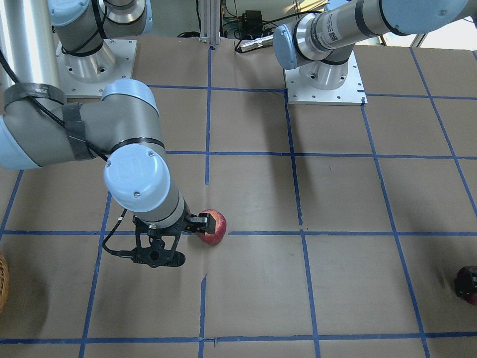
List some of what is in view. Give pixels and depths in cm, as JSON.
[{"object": "black power adapter", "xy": [251, 23], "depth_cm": 222.0}]
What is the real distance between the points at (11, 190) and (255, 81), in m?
0.758
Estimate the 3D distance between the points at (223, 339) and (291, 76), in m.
0.799
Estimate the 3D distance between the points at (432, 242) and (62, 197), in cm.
94.2
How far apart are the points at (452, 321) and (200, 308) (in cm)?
56.6
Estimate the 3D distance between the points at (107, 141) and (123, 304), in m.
0.442
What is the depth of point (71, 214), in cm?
86.3
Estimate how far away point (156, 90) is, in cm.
108.1
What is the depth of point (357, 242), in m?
0.862
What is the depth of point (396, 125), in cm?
105.0
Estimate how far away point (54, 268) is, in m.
0.796
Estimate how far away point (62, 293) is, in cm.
76.8
